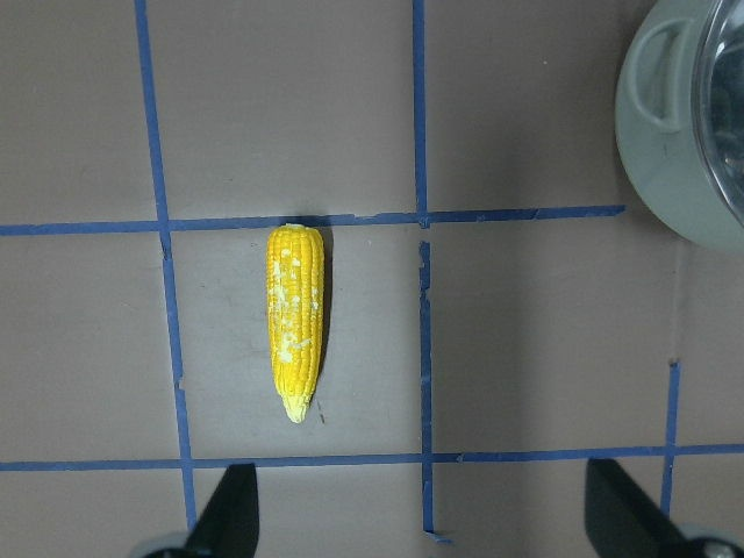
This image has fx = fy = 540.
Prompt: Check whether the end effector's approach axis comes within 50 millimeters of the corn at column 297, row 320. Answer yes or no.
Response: no

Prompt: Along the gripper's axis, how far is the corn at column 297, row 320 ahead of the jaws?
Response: 301 millimeters

